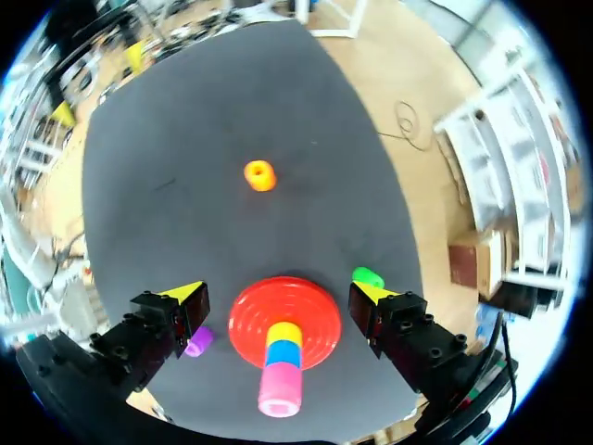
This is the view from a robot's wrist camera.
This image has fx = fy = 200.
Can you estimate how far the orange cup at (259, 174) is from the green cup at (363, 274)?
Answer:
It's about 19.8 centimetres.
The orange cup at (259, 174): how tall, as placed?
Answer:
Its top is 5.4 centimetres up.
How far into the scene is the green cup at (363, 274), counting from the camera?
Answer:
Approximately 25.4 centimetres.
